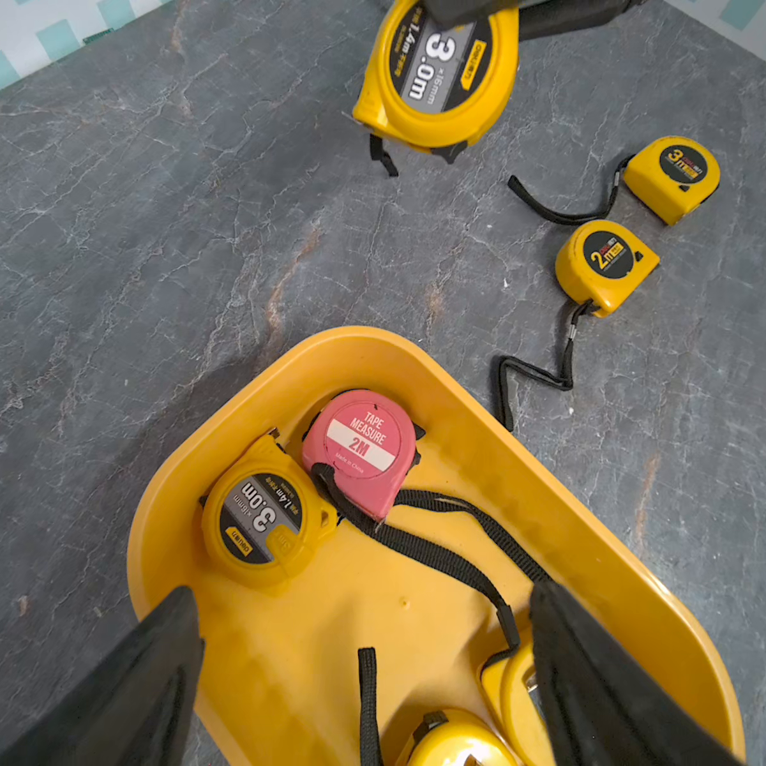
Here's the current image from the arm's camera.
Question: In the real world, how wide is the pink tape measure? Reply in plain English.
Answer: That'd be about 5.6 cm.

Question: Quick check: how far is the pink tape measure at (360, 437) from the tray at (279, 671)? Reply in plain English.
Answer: It's about 11.5 cm.

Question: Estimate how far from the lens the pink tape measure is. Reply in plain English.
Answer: About 23.4 cm.

